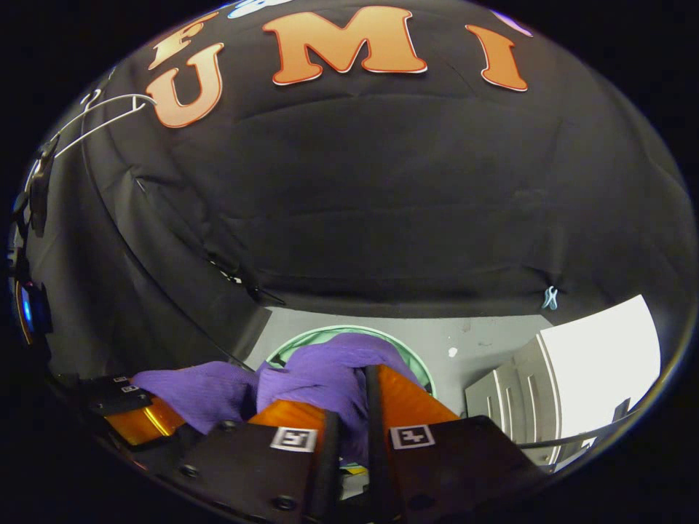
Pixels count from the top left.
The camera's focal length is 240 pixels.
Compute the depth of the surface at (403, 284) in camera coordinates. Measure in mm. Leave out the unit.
866

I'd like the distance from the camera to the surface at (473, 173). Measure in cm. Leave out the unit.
54.7

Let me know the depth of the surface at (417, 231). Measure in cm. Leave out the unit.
69.6

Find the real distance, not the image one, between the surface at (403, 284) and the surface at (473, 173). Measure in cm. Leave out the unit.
52.0

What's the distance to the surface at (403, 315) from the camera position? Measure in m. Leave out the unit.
0.937

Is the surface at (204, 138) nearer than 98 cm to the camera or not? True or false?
true

